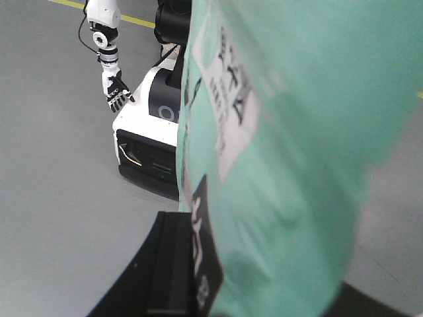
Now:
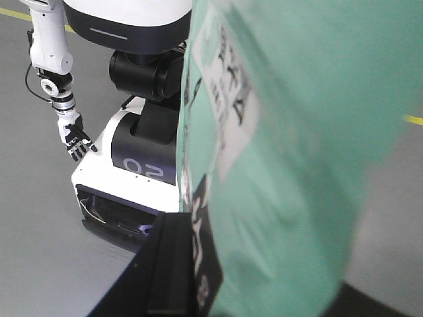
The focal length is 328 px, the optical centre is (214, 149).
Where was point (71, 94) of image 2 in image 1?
[116, 48]
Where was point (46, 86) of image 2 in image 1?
[97, 38]
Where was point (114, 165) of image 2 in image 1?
[149, 113]
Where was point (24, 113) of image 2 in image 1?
[58, 82]
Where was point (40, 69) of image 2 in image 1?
[93, 23]
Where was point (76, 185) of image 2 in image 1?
[117, 131]
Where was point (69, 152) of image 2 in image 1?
[109, 103]
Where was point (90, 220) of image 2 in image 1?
[127, 164]
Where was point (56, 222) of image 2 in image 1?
[94, 171]
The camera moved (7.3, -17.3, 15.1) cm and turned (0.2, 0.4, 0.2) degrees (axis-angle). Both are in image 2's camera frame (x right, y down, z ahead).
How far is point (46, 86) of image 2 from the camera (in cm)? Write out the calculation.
In image 1: (97, 38)
Lens distortion: small
Without the rotation = (97, 38) rotated by (-0.2, -0.4, -0.2) degrees = (94, 39)
Disparity in x = 94 - 46 = 48 px
Pixels from centre = 94 - 214 = -120 px
Depth = (focal length * move right - pixels from centre * move ahead) / disparity = (328 * 7.3 - (-120) * 15.1) / 48 = (2394.4 - (-1812)) / 48 = 4206.4 / 48 = 87.6 cm
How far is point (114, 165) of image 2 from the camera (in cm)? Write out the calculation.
In image 1: (149, 113)
Lens distortion: small
Without the rotation = (149, 113) rotated by (-0.2, -0.4, -0.2) degrees = (147, 114)
Disparity in y = 114 - 165 = -51 px
Pixels from centre = 114 - 149 = -35 px
Depth = (focal length * move down - pixels from centre * move ahead) / disparity = (328 * (-17.3) - (-35) * 15.1) / (-51) = (-5674.4 - (-528.5)) / (-51) = -5145.9 / (-51) = 100.9 cm
